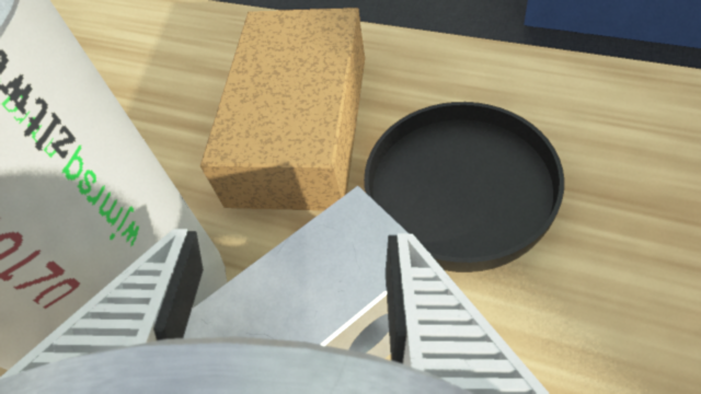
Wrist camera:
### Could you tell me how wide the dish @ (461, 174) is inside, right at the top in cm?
Approx. 6.3 centimetres

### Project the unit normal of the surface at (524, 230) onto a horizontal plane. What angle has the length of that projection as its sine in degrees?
Approx. 0 degrees

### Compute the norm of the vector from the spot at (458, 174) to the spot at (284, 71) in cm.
Approx. 7.3 centimetres

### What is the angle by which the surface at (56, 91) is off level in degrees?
Approx. 90 degrees

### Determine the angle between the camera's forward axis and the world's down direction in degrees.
Approx. 34 degrees

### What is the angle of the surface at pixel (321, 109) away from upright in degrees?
Approx. 90 degrees

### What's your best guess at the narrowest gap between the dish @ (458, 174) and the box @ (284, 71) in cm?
Approx. 0.7 centimetres

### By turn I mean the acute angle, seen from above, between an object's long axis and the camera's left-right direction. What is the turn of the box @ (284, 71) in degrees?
Approx. 84 degrees

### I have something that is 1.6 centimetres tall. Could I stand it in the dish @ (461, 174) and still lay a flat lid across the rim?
No

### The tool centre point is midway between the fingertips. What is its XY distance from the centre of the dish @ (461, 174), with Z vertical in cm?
Approx. 7.1 centimetres

